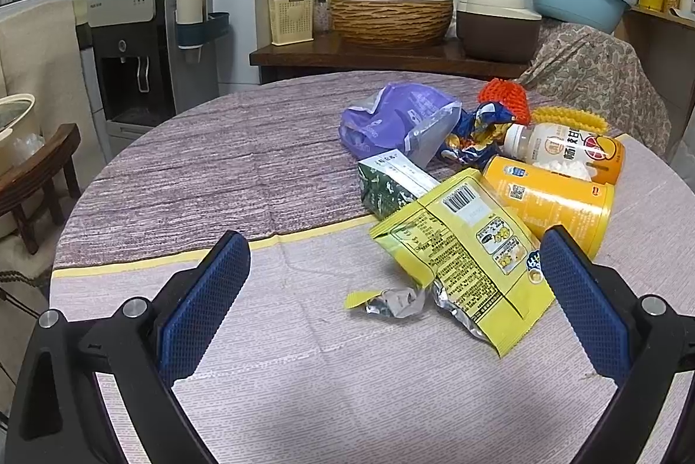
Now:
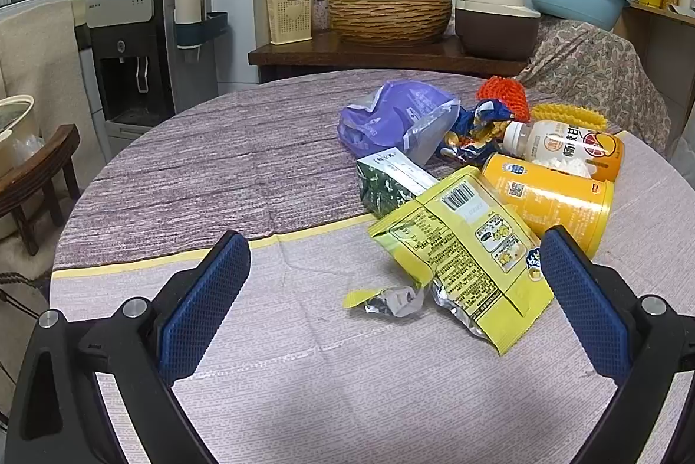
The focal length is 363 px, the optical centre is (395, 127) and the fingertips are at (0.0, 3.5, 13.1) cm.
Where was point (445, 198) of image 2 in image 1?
[446, 200]
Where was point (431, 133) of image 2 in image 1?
[432, 135]
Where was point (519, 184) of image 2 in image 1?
[520, 186]
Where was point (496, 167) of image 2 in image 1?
[497, 170]
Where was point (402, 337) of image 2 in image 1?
[403, 339]
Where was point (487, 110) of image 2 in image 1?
[488, 112]
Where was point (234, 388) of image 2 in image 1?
[234, 389]
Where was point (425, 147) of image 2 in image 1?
[426, 149]
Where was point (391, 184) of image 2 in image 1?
[392, 186]
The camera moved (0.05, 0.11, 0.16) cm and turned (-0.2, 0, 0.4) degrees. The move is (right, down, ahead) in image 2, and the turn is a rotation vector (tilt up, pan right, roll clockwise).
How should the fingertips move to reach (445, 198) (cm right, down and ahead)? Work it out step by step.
Match in image 1: (446, 200)
Lens distortion: small
Corrected for the turn = (446, 200) rotated by (0.2, 0, -0.4) degrees = (446, 198)
Shift in x = 446 − 445 = 1 px, too small to triangulate
Estimated depth ≈ 25.9 cm
Right of the camera = (x − centre x) × depth ÷ focal length = (445 − 395) × 25.9 ÷ 363 = 3.6 cm
Down from the camera = (y − centre y) × depth ÷ focal length = (198 − 127) × 25.9 ÷ 363 = 5.1 cm
Offset = (right, down, depth) − fingertips = (3.6, 5.1, 25.9) − (0.0, 3.5, 13.1) = (3.6, 1.6, 12.8) cm
Is that point where the fingertips would close? no
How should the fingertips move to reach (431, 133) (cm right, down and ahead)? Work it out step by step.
Match in image 1: (432, 135)
Lens distortion: small
Corrected for the turn = (432, 135) rotated by (0.2, 0, -0.4) degrees = (432, 133)
Shift in x = 432 − 431 = 1 px, too small to triangulate
Estimated depth ≈ 36.8 cm
Right of the camera = (x − centre x) × depth ÷ focal length = (431 − 395) × 36.8 ÷ 363 = 3.6 cm
Down from the camera = (y − centre y) × depth ÷ focal length = (133 − 127) × 36.8 ÷ 363 = 0.6 cm
Offset = (right, down, depth) − fingertips = (3.6, 0.6, 36.8) − (0.0, 3.5, 13.1) = (3.6, -2.9, 23.7) cm
Is that point where the fingertips would close? no
